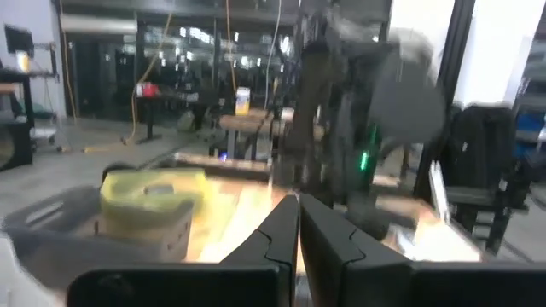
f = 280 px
Depth of the point at (47,237) from the viewer (mm)? No need to be exact. Format: JSON
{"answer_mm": 306}

Order the point at (460,232) and the point at (225,13) by distance to the camera: which is closest? Format: JSON
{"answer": "point at (460,232)"}

As seen in the photo, which lies farther from the camera: the point at (209,63) or the point at (189,207)? Format: JSON
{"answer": "point at (209,63)"}

Which one is deeper in the image, the point at (498,83) or the point at (458,257)? Format: JSON
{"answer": "point at (498,83)"}

